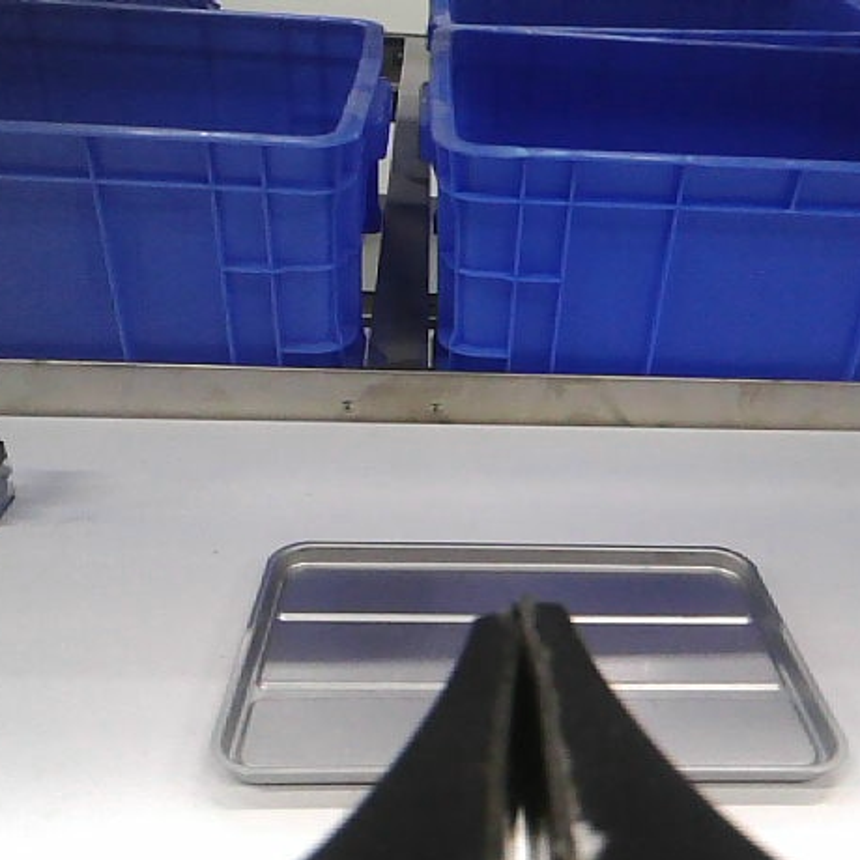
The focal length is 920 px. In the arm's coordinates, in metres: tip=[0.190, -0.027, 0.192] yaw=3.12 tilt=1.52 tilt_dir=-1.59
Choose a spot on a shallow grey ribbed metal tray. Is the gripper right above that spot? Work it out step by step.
Shallow grey ribbed metal tray: at (389, 647)
Spot straight below the gripper: below the image
Gap right in the image ≈ -0.045 m
Gap up in the image ≈ 0.232 m
Image right, in the arm's axes = (cos(yaw), sin(yaw)) = (cos(3.12), sin(3.12)) = (-1.000, 0.022)
Image up, in the arm's axes = (-sin(yaw), cos(yaw)) = (-0.022, -1.000)
Move = gap right × image right + gap up × image up = -0.045 × (-1.000, 0.022) + 0.232 × (-0.022, -1.000) = (0.040, -0.233) m
Goal = tip + move = (0.190, -0.027) + (0.040, -0.233) = (0.230, -0.260) m
Length of the move = √(0.040² + (-0.233)²) = 0.236 m
Lined up (within 0.02 m)? 0.236 ≥ 0.02, so no
